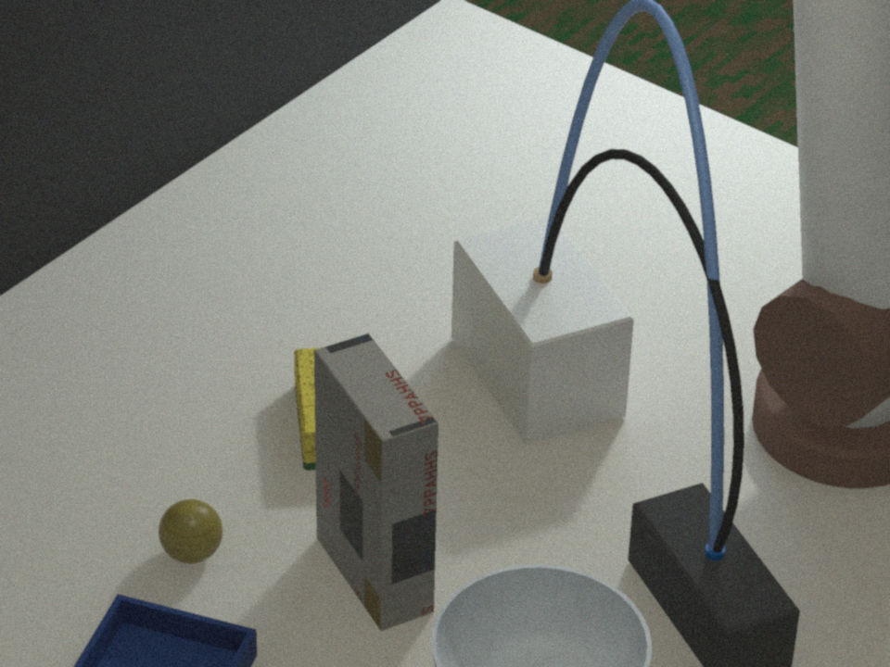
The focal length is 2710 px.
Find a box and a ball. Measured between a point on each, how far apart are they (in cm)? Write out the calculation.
Box: pixel (375, 480), depth ≈ 168.5 cm
Ball: pixel (190, 531), depth ≈ 177.7 cm
Gap across the image ≈ 13.0 cm
Depth gap = 177.7 − 168.5 = 9.2 cm
Distance = √(gap across the image² + depth gap²) = √(13.0² + 9.2²) = 15.9 cm
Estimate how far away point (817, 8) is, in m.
1.702
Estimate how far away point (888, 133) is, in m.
1.742
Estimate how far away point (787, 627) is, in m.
1.712
